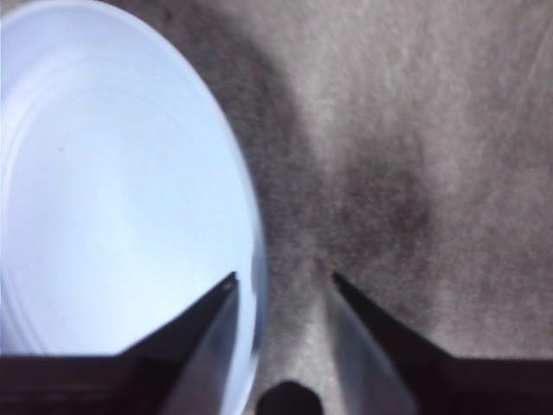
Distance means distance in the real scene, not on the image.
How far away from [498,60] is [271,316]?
0.111m

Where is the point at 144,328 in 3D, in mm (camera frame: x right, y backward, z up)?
(-55, -155, -48)

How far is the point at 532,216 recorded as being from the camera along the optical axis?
0.107 m

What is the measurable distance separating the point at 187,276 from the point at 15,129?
109 millimetres

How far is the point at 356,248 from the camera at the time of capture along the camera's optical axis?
13.1cm

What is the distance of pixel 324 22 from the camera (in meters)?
0.130

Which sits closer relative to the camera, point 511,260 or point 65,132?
point 511,260

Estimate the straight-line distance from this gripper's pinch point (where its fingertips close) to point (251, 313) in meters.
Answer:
0.023

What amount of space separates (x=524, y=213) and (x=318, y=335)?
7.6 cm

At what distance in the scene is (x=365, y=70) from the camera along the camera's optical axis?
4.91 inches

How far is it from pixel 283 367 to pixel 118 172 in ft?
0.327

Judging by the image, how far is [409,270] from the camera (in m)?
0.123

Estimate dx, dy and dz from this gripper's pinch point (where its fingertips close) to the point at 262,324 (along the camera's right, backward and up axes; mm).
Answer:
(-9, -22, -14)

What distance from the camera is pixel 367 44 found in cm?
12.4

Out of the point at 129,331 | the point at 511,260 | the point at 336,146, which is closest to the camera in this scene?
the point at 511,260

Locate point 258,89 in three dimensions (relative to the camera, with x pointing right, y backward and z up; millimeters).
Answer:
(-9, -143, 43)

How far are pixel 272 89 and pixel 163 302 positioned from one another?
91 millimetres

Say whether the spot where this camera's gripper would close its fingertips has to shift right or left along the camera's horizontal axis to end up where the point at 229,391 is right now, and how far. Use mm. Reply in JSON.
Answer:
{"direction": "left", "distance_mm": 20}

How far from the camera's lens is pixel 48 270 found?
0.575 ft

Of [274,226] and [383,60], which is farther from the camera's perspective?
[274,226]

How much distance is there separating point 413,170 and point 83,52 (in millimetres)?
133

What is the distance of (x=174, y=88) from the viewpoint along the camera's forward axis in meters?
0.148

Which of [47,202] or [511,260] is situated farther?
[47,202]

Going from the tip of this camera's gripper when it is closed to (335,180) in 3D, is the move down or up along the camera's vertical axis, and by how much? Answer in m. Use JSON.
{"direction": "up", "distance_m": 0.039}

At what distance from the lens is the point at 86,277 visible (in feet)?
0.544

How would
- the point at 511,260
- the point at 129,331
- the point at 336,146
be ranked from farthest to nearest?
the point at 129,331 → the point at 336,146 → the point at 511,260

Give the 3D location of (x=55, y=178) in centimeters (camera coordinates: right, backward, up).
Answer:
(-9.9, -17.0, 1.2)
